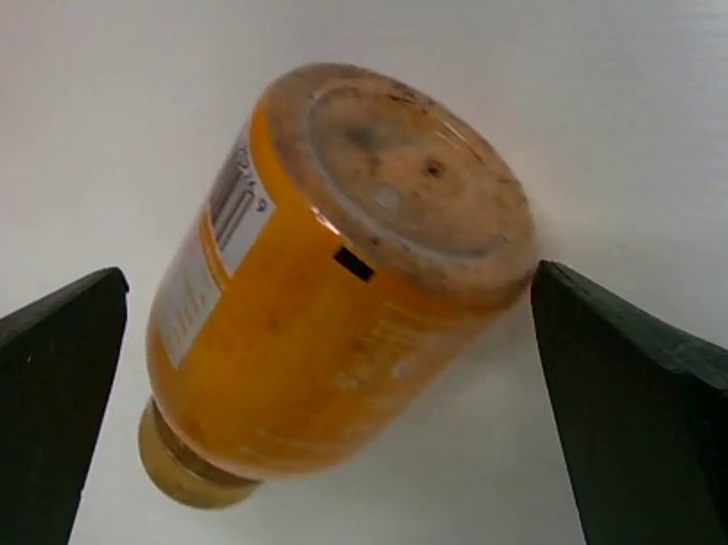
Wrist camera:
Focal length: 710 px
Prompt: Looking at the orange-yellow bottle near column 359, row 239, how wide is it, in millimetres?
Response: Approx. 56 millimetres

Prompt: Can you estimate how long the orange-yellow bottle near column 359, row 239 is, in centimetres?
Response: Approx. 11.4 centimetres

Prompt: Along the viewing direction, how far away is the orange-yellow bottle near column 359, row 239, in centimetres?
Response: Approx. 11.9 centimetres

